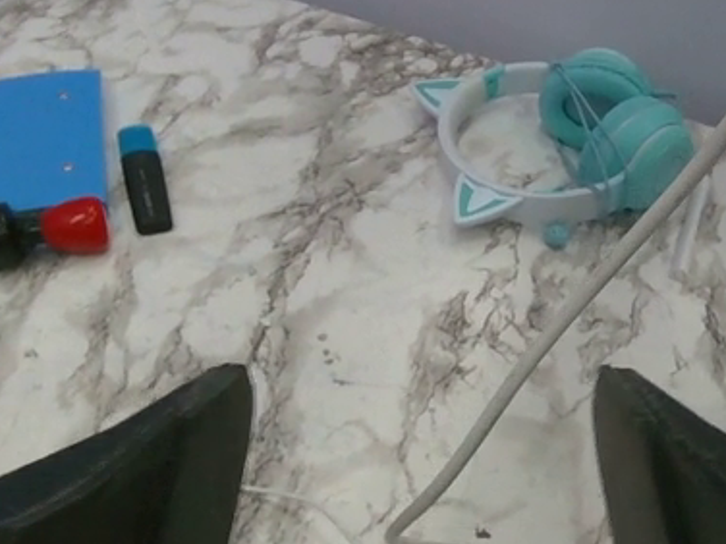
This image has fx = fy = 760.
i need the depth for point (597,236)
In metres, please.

Roughly 0.549 m from the viewpoint.

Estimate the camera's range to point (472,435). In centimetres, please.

41.6 cm.

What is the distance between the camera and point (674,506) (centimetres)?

It's about 7.6 cm away.

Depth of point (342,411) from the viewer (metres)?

Maybe 0.437 m.

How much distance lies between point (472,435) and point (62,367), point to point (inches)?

I get 9.3 in.

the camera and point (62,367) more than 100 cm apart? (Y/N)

N

